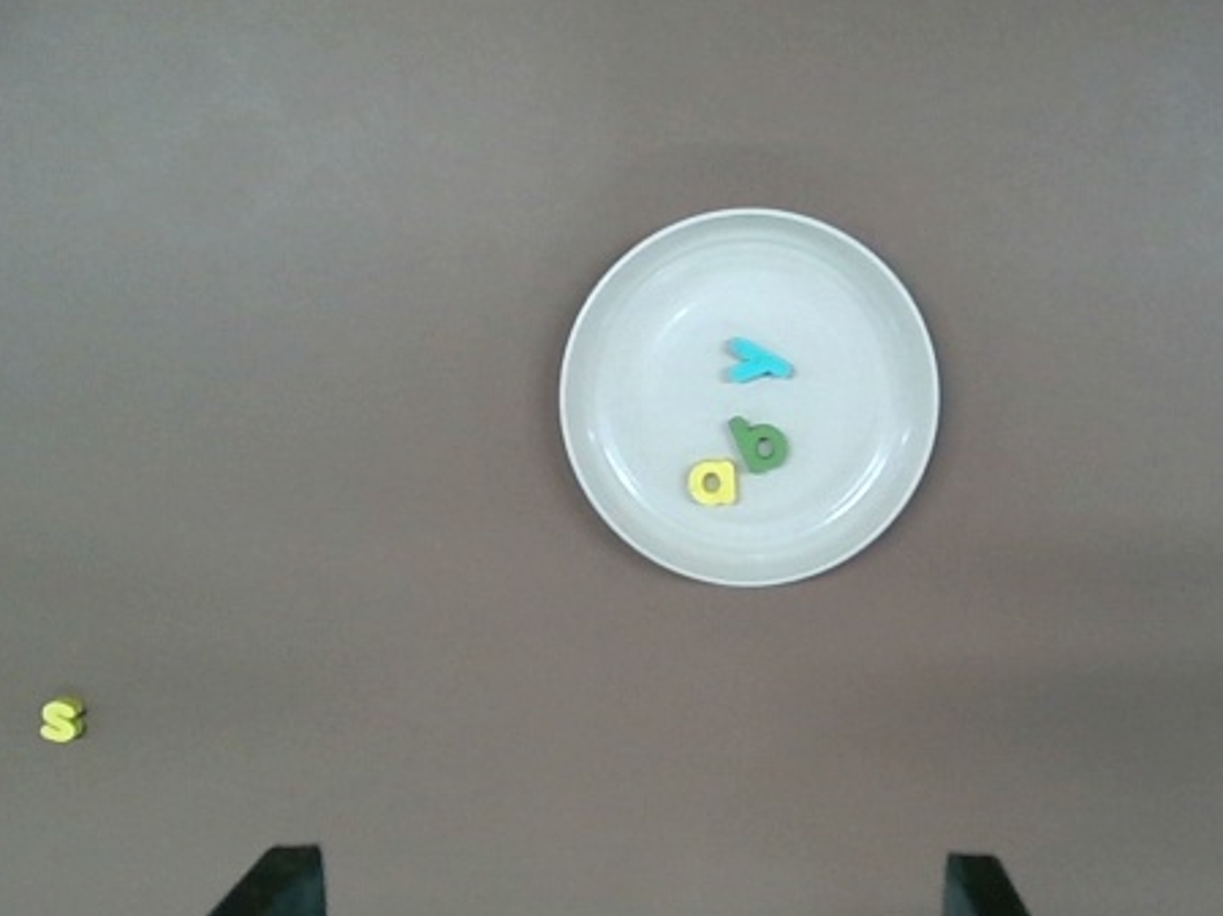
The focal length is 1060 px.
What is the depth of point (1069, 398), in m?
0.571
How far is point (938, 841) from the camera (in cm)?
62.0
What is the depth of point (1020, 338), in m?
0.566
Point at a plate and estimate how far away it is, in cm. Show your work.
Pixel: (751, 406)
Endpoints: (561, 398), (938, 398)
Size in pixels = 938 − 561 = 377 px
Physical size ≈ 19.8 cm
Depth = focal length × physical size ÷ size in pixels = 1060 × 19.8 ÷ 377 = 55.7 cm
